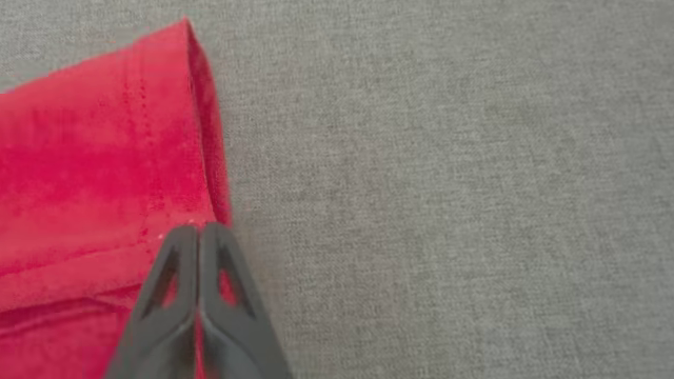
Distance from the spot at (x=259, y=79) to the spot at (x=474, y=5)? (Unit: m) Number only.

0.080

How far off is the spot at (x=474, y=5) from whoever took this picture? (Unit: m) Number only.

0.201

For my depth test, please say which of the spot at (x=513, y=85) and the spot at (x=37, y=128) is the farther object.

spot at (x=513, y=85)

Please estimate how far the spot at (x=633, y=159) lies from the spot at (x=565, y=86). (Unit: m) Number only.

0.030

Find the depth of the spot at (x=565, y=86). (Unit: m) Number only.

0.188

